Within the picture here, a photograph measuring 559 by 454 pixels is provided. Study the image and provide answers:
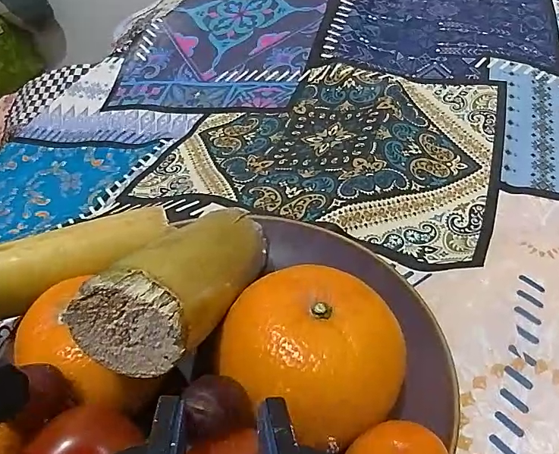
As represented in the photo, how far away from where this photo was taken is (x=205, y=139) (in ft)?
1.18

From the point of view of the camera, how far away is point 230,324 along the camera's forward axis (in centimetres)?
15.2

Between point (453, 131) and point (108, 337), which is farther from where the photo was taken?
point (453, 131)

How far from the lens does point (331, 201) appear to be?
264 millimetres

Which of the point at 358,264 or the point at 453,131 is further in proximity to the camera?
the point at 453,131

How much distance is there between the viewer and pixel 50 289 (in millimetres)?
169

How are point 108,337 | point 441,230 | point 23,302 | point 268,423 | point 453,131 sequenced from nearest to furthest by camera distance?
1. point 268,423
2. point 108,337
3. point 23,302
4. point 441,230
5. point 453,131

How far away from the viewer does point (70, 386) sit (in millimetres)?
139

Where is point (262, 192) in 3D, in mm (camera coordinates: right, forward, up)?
(-10, 283, 21)

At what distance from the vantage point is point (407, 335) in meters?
0.18

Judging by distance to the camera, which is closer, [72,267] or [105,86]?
[72,267]

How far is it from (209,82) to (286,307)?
1.044 ft

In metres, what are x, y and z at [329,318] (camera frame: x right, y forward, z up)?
(0.016, 0.145, -0.028)

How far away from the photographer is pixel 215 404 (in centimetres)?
12.2

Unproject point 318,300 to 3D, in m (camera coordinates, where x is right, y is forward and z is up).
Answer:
(0.013, 0.149, -0.023)

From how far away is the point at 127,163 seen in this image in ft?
1.22

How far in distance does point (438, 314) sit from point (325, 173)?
4.76 inches

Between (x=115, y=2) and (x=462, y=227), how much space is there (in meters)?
1.45

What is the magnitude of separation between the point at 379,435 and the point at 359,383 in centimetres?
1.8

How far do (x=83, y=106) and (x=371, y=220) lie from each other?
0.34 metres

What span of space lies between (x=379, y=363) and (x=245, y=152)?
0.729 feet

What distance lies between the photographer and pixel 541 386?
6.30 inches

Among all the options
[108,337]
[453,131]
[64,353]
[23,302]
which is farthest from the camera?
[453,131]
